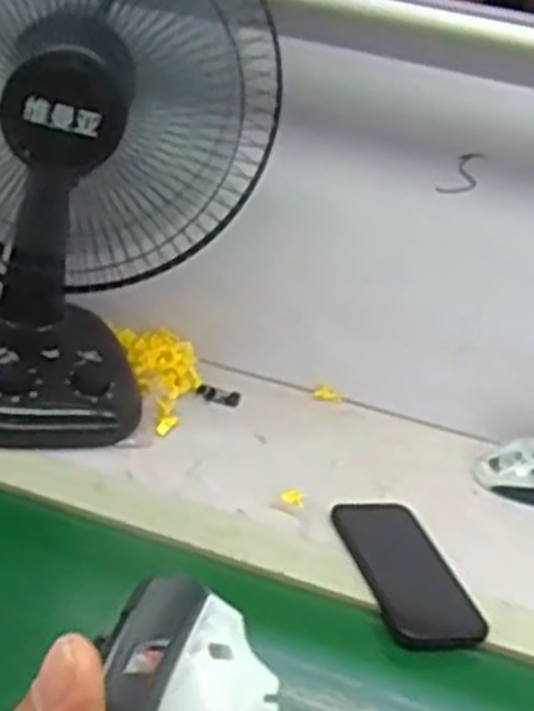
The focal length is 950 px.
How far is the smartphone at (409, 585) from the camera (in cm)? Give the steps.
Edge pixels: (358, 503), (452, 649)
True size across the view ≈ 13.9 cm
Apparent size = sqrt((452 - 358)^2 + (649 - 503)^2) = 174 px
Distance from the camera = focal length * true size / apparent size = 950 * 13.9 / 174 = 75.9 cm
